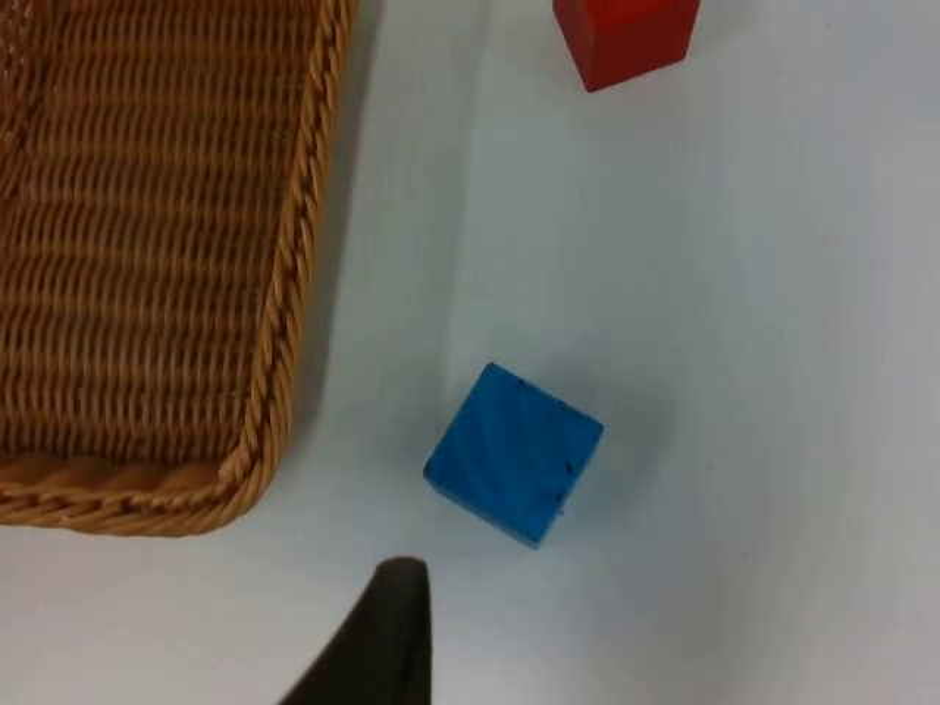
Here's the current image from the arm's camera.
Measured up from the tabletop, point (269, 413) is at 6.2 cm.
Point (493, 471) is 4.7 cm above the tabletop.
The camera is 36.9 cm above the tabletop.
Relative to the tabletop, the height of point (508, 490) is 4.7 cm.
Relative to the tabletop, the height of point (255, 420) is 6.4 cm.
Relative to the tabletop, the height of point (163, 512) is 6.2 cm.
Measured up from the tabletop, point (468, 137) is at 0.0 cm.
